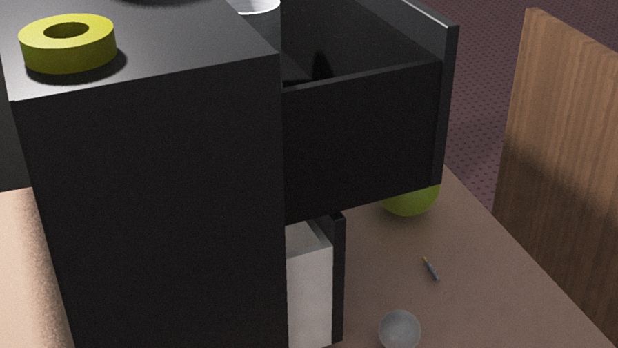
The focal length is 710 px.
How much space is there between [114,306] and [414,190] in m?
0.285

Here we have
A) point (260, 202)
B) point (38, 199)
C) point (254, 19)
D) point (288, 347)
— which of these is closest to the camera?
point (38, 199)

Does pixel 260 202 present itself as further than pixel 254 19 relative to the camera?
No

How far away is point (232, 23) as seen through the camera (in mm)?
565

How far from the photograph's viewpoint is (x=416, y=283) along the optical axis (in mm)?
804

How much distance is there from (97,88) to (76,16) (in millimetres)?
87

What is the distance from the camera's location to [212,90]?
50.7 centimetres

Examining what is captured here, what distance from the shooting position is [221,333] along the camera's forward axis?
0.634m

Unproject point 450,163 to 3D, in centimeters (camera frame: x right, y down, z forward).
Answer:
(44.2, -3.4, 221.2)

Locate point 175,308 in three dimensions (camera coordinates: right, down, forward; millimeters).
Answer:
(-113, 114, 597)

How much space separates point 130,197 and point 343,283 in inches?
9.57

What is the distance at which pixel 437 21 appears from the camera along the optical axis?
58.6cm

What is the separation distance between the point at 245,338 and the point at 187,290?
3.59 inches

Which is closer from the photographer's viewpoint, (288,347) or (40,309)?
(288,347)

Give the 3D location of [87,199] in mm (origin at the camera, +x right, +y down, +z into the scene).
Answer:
(-160, 18, 510)

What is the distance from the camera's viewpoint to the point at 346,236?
2.875ft

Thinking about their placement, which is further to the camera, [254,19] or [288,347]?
[254,19]

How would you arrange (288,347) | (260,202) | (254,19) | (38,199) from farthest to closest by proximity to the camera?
1. (254,19)
2. (288,347)
3. (260,202)
4. (38,199)

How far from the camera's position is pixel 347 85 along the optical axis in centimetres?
56.5

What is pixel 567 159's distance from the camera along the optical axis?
1.070 metres

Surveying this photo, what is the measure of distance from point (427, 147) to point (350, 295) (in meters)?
0.229

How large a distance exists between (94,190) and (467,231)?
518 millimetres

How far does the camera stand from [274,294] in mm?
637
